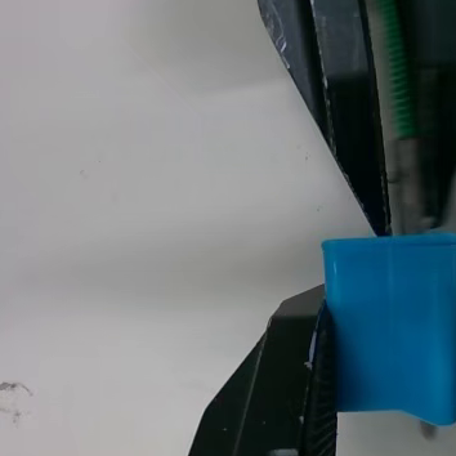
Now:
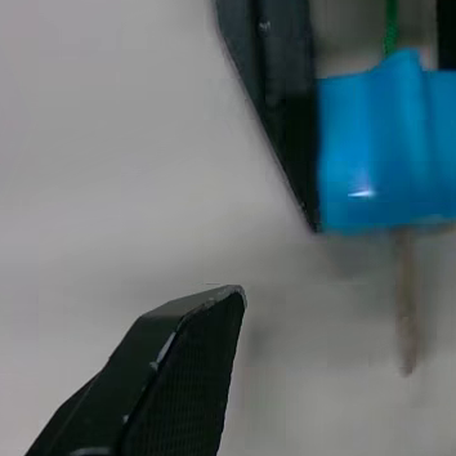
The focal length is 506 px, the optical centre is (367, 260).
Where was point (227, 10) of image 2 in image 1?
moved
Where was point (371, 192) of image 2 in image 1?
moved
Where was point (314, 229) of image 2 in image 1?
moved
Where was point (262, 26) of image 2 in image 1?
moved
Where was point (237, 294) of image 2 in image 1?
on the gripper
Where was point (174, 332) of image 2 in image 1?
on the gripper
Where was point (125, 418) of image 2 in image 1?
on the gripper
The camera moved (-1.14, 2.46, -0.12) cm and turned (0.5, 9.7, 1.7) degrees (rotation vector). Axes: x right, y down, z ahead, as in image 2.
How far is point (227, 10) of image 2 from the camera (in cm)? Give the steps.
Same point in image 1: it moved, so can't triangulate
Estimated depth ≈ 8.0 cm
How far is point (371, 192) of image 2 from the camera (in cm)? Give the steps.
Same point in image 1: it moved, so can't triangulate
Estimated depth ≈ 8.8 cm
